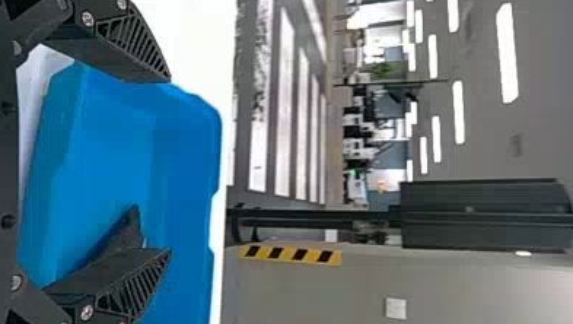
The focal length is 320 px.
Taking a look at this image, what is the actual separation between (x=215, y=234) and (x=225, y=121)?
22.6 cm

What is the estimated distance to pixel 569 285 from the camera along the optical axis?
6.245 feet

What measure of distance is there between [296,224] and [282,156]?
1351 millimetres

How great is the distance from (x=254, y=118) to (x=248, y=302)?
5.083 ft

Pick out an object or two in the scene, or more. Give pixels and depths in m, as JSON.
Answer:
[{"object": "packet", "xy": [124, 234], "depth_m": 0.346}]

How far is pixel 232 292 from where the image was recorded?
2367 mm

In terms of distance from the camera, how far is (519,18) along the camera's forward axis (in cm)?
387.9

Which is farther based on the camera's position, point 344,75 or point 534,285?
point 344,75

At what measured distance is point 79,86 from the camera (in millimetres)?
243

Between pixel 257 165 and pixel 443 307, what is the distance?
1.815 meters

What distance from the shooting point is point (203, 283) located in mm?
429

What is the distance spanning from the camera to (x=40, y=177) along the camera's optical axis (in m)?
0.256

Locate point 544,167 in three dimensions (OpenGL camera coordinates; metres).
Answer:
(2.677, -0.053, -3.284)

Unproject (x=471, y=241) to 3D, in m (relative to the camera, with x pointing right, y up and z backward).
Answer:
(0.885, -0.381, -1.512)

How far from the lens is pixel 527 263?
6.858 feet

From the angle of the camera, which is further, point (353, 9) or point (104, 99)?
point (353, 9)

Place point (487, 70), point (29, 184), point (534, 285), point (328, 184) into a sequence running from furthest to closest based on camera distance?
point (328, 184)
point (487, 70)
point (534, 285)
point (29, 184)

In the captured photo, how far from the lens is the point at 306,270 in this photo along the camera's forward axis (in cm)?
234.5
